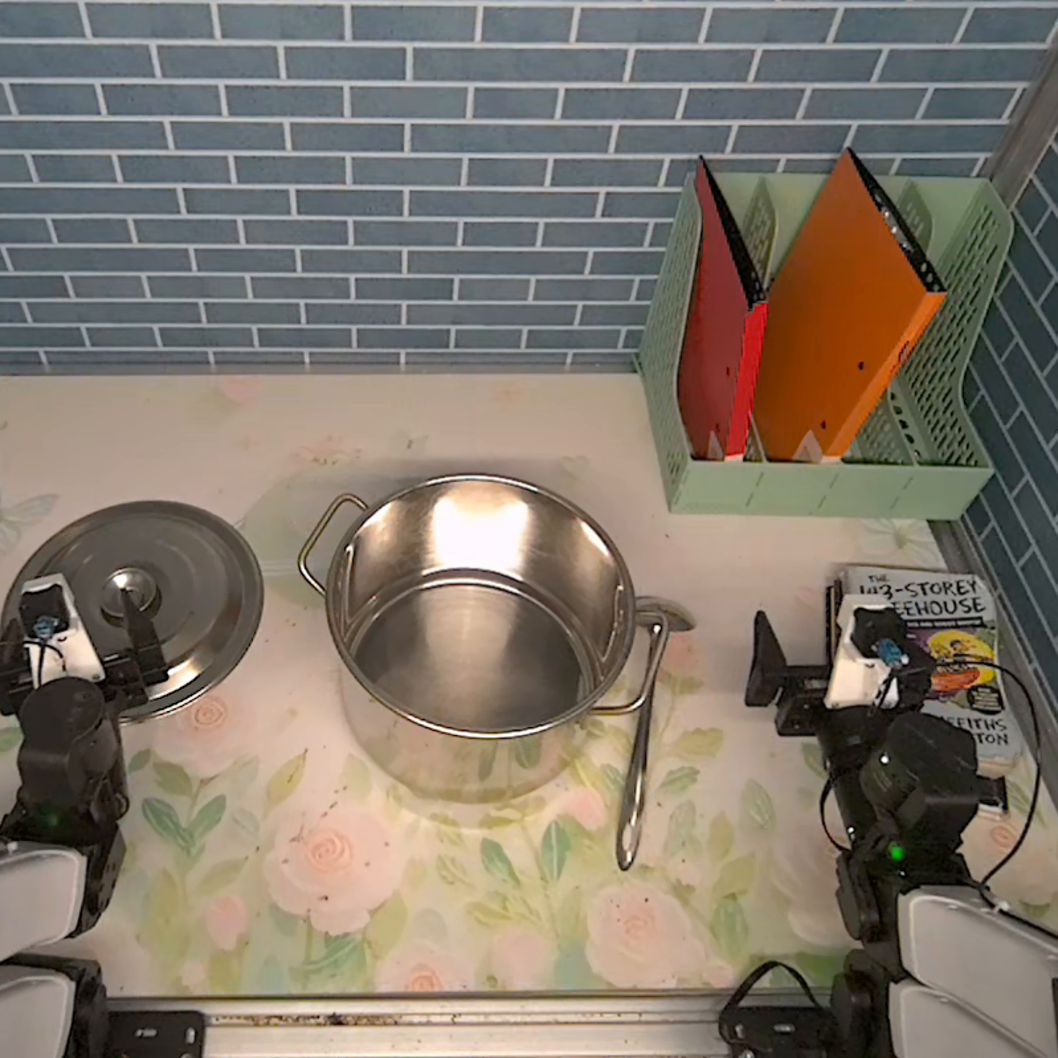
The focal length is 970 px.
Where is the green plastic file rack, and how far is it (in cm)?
(919, 449), 115.2 cm
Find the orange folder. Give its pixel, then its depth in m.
(844, 309), 1.010 m
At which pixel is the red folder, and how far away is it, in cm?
(718, 417), 102.8 cm
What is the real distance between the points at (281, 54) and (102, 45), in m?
0.17
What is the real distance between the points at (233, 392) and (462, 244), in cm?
33.7
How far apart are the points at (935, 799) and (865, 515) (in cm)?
51.6
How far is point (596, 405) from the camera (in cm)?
121.9
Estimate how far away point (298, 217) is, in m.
1.09
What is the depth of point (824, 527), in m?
1.08
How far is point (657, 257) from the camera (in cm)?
113.1
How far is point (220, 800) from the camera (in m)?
0.89
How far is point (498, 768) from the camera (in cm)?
86.8
